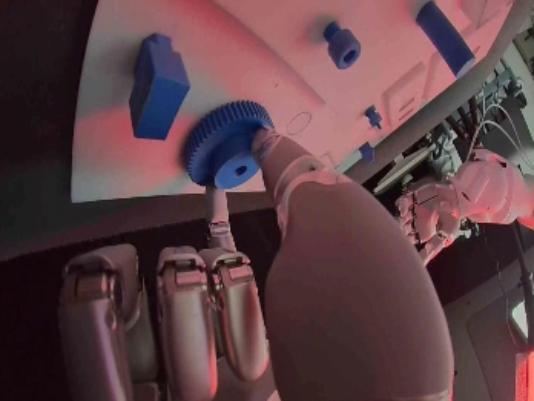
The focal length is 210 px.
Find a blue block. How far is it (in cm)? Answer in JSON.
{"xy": [161, 88], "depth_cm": 5.2}
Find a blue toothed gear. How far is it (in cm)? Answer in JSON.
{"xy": [217, 151], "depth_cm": 11.7}
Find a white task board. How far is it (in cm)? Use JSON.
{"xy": [266, 11], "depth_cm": 5.8}
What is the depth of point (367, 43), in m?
0.095
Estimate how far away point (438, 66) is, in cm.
15.7
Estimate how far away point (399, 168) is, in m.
1.371
